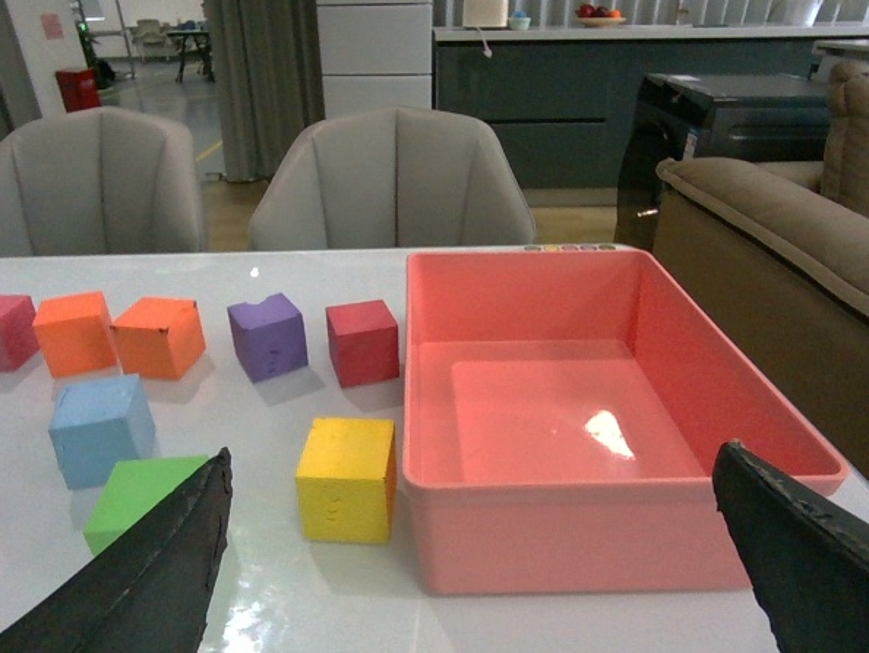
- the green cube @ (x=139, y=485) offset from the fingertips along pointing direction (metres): 0.195
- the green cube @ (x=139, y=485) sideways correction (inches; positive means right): -6.9
